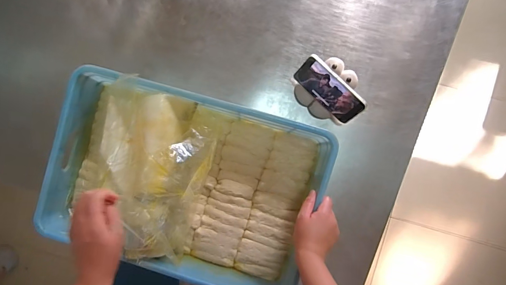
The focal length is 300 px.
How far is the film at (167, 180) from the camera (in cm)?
54.4
